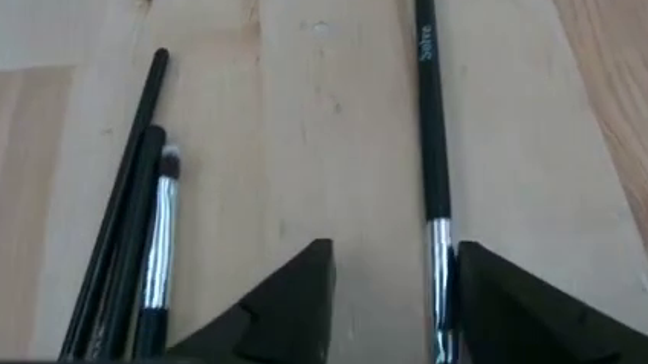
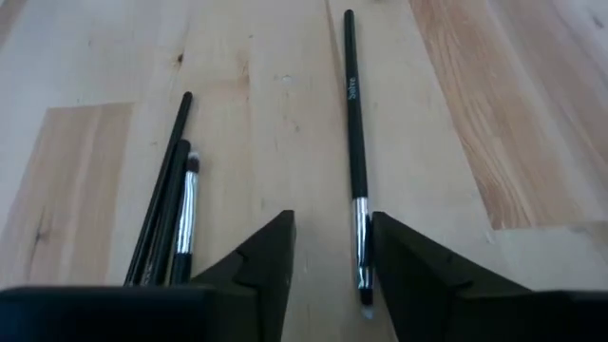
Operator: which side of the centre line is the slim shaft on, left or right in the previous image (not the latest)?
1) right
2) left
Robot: 2)
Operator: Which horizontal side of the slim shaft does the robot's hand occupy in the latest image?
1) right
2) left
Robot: 1)
